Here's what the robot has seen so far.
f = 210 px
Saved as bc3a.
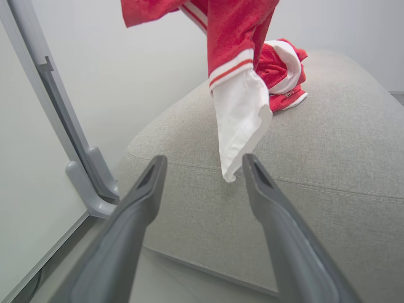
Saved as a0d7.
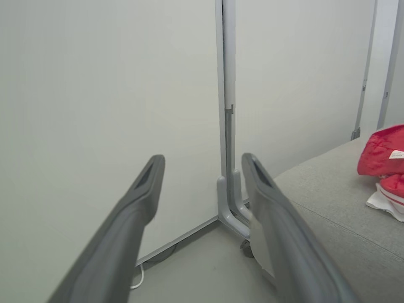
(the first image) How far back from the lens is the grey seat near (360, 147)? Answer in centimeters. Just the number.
26.7
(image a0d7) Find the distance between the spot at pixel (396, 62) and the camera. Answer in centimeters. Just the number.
107.7
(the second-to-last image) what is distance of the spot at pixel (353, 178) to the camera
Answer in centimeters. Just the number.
24.3
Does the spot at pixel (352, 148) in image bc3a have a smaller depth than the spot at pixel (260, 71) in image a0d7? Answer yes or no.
yes
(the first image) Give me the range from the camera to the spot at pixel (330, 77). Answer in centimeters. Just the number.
49.2
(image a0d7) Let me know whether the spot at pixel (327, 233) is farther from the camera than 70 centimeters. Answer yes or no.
no
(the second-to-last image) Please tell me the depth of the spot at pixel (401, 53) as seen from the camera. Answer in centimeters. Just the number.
95.1
